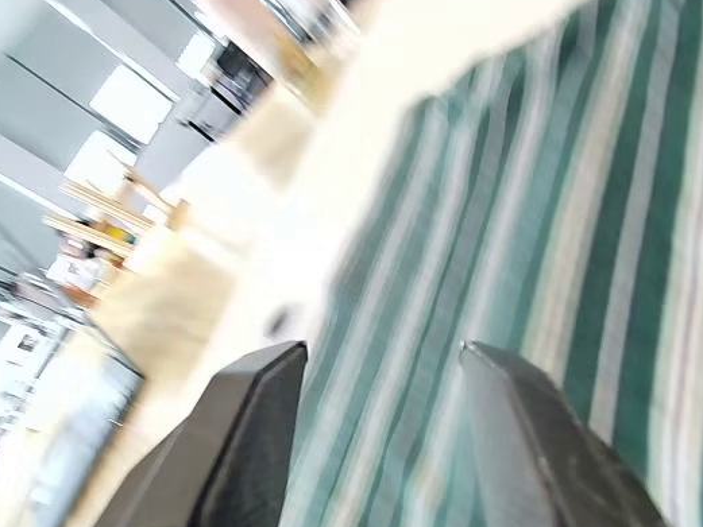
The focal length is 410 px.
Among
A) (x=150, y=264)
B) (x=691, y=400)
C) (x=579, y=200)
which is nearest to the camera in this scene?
(x=691, y=400)

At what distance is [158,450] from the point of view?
0.061 meters

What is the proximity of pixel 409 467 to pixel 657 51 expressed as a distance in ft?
0.673

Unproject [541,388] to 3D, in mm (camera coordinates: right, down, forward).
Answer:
(33, 22, 67)

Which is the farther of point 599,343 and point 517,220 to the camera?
point 517,220

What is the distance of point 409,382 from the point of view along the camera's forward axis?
185mm

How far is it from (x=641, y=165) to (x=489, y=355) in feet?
0.416

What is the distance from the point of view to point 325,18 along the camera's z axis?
587 millimetres

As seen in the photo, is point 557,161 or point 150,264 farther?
point 150,264

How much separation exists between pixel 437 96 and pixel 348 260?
137mm

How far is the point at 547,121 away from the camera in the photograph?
0.209 m

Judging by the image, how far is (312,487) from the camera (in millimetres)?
191

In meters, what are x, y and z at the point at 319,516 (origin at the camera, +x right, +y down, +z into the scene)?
(-0.015, 0.117, 0.177)

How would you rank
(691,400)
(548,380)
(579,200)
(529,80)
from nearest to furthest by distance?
(548,380), (691,400), (579,200), (529,80)

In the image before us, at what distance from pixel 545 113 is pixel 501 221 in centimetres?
6.3

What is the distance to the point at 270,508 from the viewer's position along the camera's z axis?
0.072 m

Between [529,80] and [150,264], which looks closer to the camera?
[529,80]

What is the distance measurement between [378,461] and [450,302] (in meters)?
0.080

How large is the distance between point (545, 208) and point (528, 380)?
132 millimetres

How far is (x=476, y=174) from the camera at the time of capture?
0.230m

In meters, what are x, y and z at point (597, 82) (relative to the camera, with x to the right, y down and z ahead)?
(0.115, -0.084, 0.198)

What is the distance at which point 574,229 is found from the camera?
163 mm

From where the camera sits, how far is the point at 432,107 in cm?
30.7
